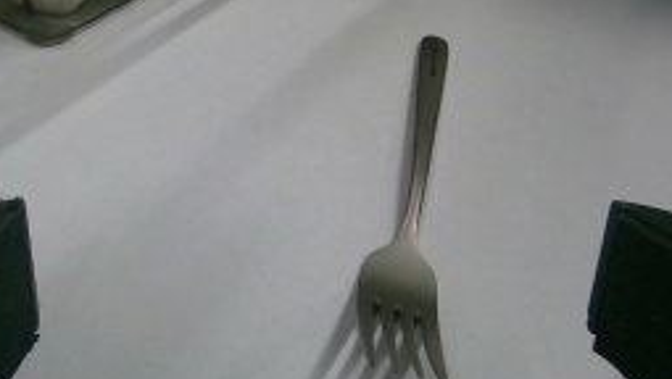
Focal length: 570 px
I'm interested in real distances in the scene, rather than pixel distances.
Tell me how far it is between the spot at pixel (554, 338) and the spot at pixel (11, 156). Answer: 17.5 cm.
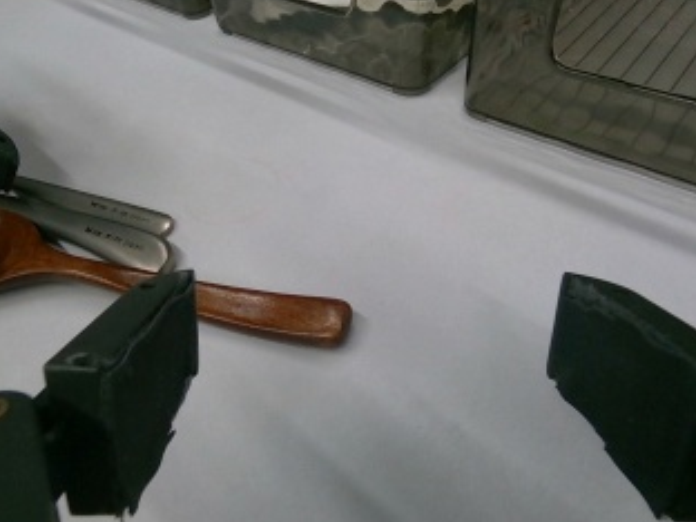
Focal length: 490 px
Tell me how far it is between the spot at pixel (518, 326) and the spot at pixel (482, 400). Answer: 2.7 cm.
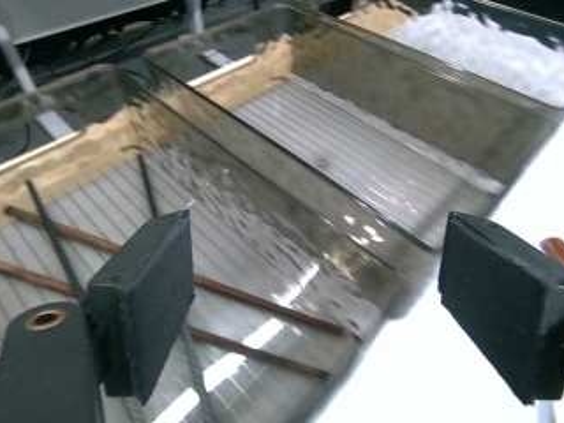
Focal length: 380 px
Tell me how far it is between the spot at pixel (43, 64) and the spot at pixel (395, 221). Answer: 179.3 cm.
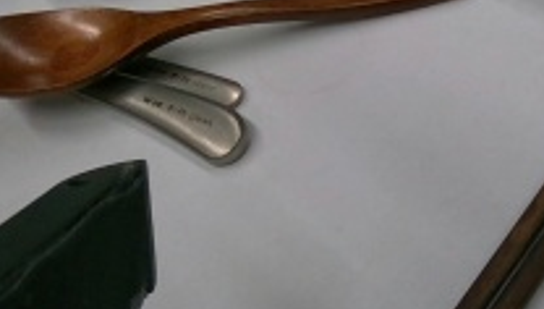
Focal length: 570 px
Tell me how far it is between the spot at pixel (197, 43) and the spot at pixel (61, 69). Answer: 4.7 cm.
